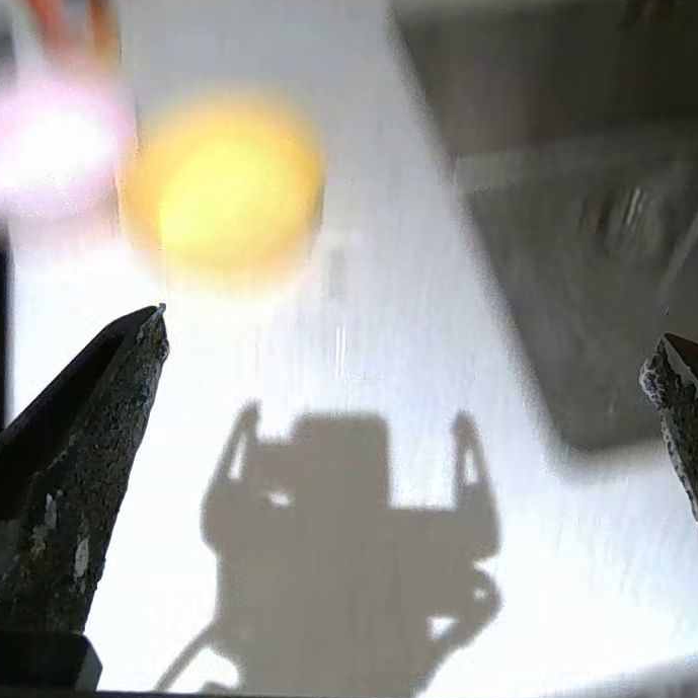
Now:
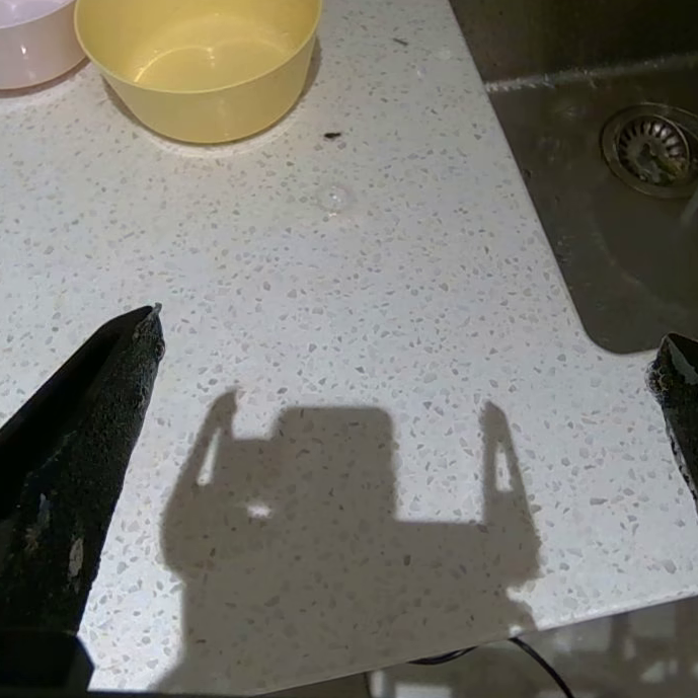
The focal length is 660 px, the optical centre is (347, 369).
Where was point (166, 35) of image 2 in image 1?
[188, 164]
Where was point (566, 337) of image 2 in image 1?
[537, 441]
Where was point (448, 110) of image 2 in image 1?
[435, 230]
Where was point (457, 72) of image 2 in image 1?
[442, 193]
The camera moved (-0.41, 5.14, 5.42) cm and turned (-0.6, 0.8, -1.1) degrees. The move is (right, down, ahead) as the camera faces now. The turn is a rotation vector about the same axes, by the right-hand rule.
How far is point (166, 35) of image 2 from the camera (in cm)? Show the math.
In image 1: (188, 164)
Lens distortion: small
Without the rotation = (188, 164) rotated by (0.6, -0.8, 1.1) degrees = (182, 153)
Parallax in y = 153 - 35 = 118 px
Pixels from centre = 153 - 369 = -216 px
Depth = (focal length * move down - pixels from centre * move ahead) / parallax = (660 * 5.14 - (-216) * 5.42) / 118 = (3392.4 - (-1170.72)) / 118 = 4563.12 / 118 = 38.7 cm
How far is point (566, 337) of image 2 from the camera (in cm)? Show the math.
In image 1: (537, 441)
Lens distortion: small
Without the rotation = (537, 441) rotated by (0.6, -0.8, 1.1) degrees = (526, 437)
Parallax in y = 437 - 337 = 100 px
Pixels from centre = 437 - 369 = 68 px
Depth = (focal length * move down - pixels from centre * move ahead) / parallax = (660 * 5.14 - 68 * 5.42) / 100 = (3392.4 - 368.56) / 100 = 3023.84 / 100 = 30.2 cm
